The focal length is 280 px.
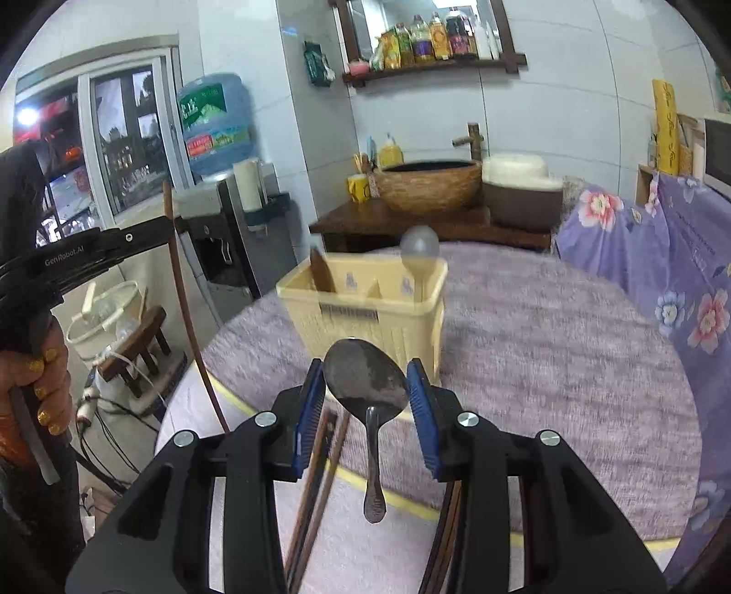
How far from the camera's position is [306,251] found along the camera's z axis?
1145mm

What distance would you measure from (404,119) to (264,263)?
84.8cm

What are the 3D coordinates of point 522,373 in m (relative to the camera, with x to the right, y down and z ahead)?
(0.191, 0.095, 0.295)

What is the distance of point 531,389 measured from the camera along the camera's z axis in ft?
0.888

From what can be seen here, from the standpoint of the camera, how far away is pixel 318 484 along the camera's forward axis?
0.226 m

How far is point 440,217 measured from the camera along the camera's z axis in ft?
2.649

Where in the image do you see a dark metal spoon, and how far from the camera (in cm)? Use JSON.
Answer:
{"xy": [365, 379], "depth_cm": 11.0}

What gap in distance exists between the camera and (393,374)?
4.43 inches

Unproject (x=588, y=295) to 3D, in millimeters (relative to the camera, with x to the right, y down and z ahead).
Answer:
(384, 1, 372)

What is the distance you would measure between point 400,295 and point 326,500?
0.213 m

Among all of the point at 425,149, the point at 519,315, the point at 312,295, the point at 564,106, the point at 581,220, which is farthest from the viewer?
the point at 425,149

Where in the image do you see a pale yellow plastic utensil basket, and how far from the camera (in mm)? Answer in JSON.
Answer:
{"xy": [365, 310], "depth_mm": 212}

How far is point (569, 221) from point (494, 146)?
0.537 meters

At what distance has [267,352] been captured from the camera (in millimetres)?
414

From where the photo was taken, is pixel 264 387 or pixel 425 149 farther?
pixel 425 149

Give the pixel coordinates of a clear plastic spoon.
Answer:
(420, 249)

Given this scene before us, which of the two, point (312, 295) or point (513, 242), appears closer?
point (312, 295)

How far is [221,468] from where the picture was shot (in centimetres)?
6.1

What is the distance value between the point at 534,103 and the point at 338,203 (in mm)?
929

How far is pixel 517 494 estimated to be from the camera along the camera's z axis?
0.179 meters
